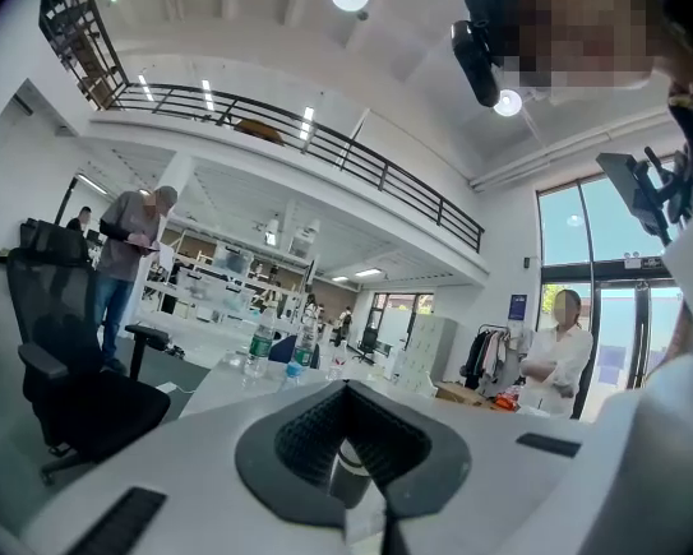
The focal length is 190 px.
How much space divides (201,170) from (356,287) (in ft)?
16.85

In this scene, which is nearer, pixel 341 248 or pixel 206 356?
pixel 206 356

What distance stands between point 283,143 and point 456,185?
347.3 centimetres

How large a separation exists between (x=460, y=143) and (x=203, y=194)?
5505 millimetres

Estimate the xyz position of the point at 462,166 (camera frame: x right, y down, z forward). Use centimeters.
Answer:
(258.2, -250.5, 364.0)

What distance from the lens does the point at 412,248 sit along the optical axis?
2835 mm

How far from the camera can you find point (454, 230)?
3492mm

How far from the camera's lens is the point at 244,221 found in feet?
13.11

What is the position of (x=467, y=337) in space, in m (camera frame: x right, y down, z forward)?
(2.366, 1.146, 3.297)

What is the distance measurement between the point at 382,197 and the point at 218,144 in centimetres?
218.1

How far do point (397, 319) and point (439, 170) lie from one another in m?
4.09

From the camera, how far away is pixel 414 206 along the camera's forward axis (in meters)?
3.02

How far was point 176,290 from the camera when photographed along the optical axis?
66.49 inches

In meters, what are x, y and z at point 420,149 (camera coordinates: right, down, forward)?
(1.479, -2.573, 3.374)

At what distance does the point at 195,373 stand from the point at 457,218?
4.66m

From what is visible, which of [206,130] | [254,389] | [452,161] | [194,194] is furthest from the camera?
[452,161]

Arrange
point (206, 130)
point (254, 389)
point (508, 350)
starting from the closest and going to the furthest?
point (254, 389) → point (206, 130) → point (508, 350)

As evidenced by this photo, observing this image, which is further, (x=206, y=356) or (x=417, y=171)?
(x=417, y=171)

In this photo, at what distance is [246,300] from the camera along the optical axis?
2.07 meters

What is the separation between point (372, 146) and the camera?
3029mm

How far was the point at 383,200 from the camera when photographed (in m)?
2.48

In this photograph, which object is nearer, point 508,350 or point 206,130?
point 206,130

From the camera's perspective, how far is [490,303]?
3.09m
